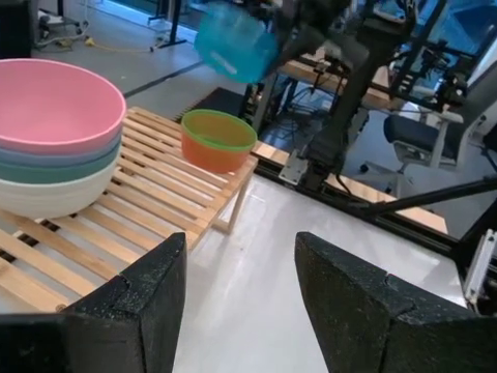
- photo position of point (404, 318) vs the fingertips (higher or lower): lower
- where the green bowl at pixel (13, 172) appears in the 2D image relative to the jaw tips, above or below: above
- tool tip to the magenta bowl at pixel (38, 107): 33.1 cm
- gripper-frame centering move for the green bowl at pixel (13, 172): 17.4 cm to the left; 2.5 cm down
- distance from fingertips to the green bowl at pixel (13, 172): 24.3 cm
